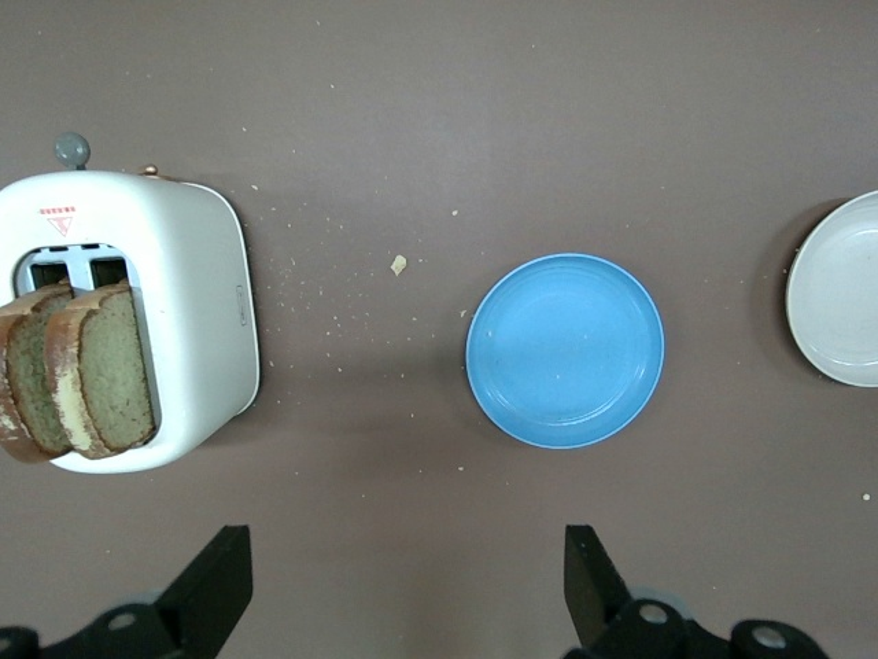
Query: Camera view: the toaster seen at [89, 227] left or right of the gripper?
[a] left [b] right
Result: [a] left
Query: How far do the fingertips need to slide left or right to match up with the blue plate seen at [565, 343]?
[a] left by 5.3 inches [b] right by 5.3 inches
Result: [b] right by 5.3 inches
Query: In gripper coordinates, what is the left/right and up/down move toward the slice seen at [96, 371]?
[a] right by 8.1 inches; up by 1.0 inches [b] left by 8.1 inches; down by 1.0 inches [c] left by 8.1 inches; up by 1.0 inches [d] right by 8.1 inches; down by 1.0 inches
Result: [c] left by 8.1 inches; up by 1.0 inches
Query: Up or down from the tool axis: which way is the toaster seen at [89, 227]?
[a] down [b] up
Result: [b] up
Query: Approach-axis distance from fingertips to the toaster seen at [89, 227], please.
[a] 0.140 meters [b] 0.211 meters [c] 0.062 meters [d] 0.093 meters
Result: [b] 0.211 meters
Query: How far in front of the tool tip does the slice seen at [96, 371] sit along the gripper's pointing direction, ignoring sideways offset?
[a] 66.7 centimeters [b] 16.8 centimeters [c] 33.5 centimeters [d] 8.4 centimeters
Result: [b] 16.8 centimeters
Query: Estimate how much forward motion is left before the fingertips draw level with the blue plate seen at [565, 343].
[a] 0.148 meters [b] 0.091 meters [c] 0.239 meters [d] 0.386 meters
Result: [d] 0.386 meters
